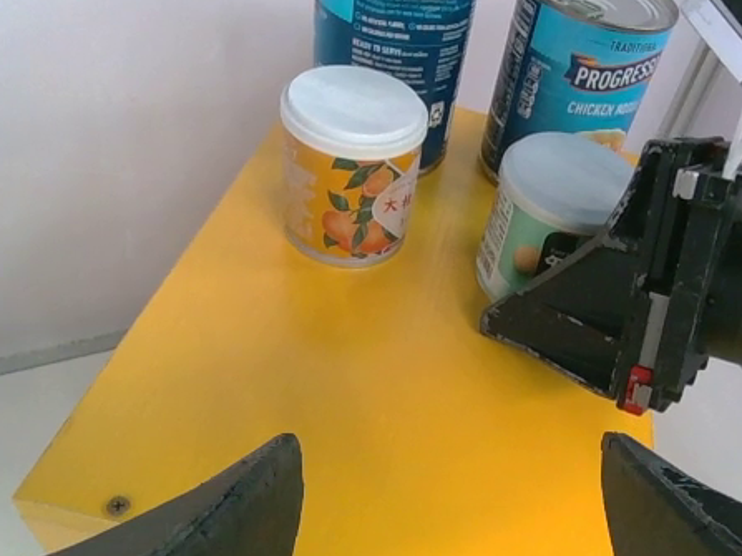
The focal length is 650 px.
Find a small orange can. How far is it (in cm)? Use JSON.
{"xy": [357, 121], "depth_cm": 28.2}
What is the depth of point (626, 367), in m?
0.246
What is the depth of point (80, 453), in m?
0.239
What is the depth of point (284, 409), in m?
0.269
